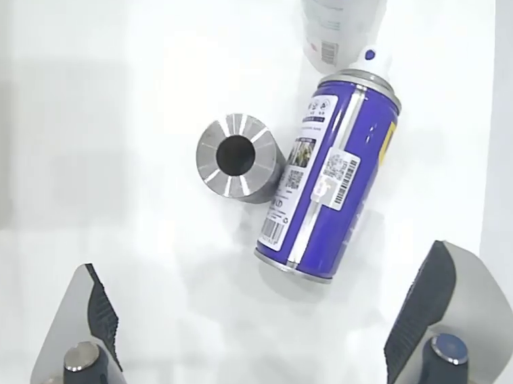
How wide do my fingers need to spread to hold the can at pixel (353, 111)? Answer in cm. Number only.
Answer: 4.3
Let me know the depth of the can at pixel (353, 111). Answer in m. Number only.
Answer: 0.149
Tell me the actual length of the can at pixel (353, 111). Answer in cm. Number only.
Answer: 11.4
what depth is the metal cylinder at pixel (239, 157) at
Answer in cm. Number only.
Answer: 15.7
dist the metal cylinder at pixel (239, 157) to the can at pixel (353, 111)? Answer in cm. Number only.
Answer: 5.7
